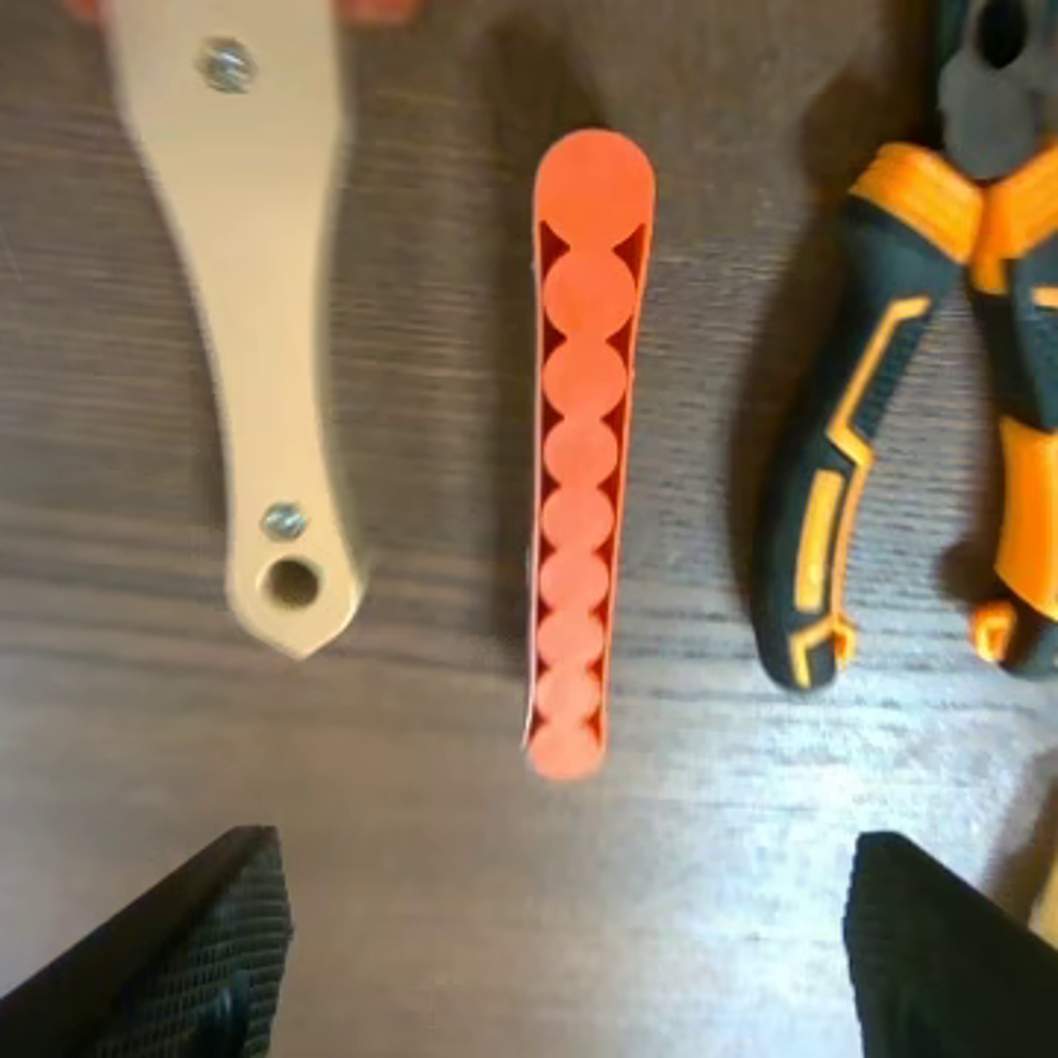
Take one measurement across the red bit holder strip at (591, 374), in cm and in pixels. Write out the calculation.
Physical size: about 12.2 cm
Edges: (585, 775), (596, 131)
Size in the image = sqrt((596 - 585)^2 + (775 - 131)^2) = 644 px
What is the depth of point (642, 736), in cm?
21.9
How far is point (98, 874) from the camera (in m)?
0.23
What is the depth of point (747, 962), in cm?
24.8
